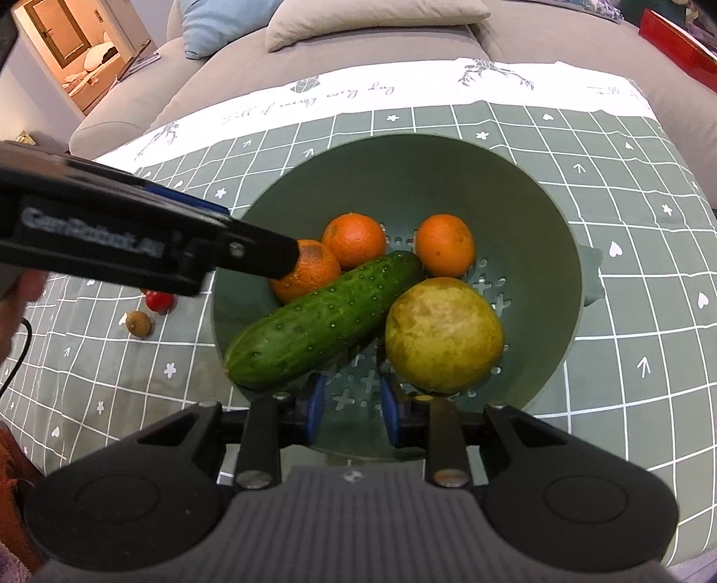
> Estimate depth: the surface at <620, 403>.
0.167m from the camera.
> Along the viewing direction, how far away is the green colander @ <515, 215>? Write "None" for anything that's not in the picture.
Roughly 0.187m from the viewpoint.
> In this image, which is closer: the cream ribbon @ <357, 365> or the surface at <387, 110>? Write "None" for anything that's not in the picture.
None
> Which has the larger distance to the camera, the surface at <342, 508> or the surface at <443, 319>?
That's the surface at <443, 319>.
